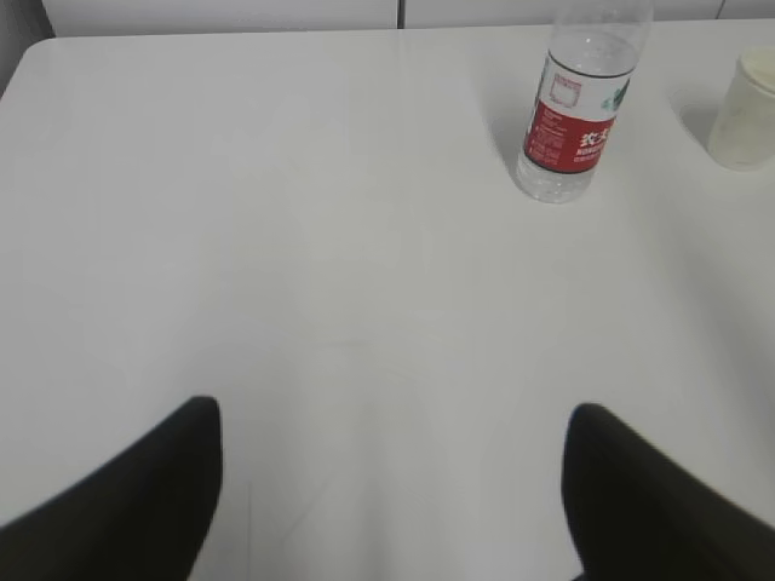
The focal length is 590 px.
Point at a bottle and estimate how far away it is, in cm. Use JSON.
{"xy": [577, 115], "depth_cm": 42.2}
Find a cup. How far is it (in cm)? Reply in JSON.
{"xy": [744, 110], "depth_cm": 49.3}
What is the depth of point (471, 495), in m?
0.335
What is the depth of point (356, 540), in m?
0.318
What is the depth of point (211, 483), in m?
0.112
